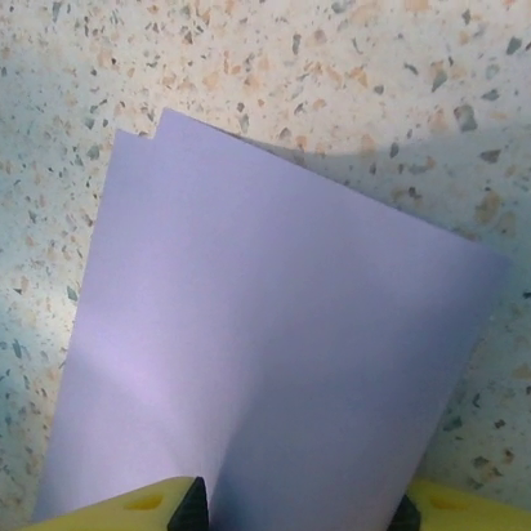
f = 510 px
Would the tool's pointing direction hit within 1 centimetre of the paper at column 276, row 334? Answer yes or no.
no
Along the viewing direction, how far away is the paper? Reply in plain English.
Roughly 9 centimetres.
